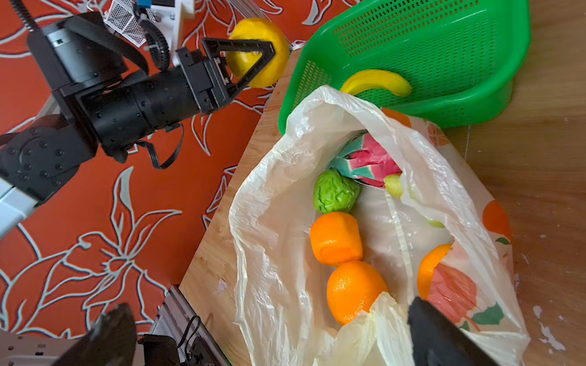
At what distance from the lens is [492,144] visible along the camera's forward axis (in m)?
0.368

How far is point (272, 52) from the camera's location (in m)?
0.318

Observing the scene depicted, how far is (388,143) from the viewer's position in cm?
24.8

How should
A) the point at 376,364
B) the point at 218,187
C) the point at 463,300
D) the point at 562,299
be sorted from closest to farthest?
1. the point at 463,300
2. the point at 376,364
3. the point at 562,299
4. the point at 218,187

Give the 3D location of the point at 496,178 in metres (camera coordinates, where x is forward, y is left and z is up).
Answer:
(0.352, -0.234, 0.008)

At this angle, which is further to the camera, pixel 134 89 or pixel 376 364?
pixel 134 89

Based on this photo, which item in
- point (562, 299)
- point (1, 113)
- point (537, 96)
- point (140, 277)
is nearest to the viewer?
point (562, 299)

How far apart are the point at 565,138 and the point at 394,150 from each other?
220mm

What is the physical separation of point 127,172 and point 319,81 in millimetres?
489

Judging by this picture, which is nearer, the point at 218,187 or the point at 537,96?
the point at 537,96

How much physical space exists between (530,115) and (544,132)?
2.7 centimetres

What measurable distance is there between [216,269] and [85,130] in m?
0.449

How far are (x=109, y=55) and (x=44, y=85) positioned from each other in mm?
431

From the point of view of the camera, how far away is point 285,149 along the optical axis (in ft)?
1.058

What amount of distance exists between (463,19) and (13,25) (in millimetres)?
820

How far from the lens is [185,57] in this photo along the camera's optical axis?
0.903ft

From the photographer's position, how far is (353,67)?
611mm

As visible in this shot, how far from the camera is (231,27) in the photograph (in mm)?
782

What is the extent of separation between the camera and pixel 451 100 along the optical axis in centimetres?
31.8

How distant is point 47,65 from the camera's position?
0.247m

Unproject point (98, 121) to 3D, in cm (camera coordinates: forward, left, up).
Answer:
(28.0, 20.2, 6.0)

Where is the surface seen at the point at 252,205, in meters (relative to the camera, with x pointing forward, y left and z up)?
(0.366, 0.053, -0.025)

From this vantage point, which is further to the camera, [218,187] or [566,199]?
[218,187]
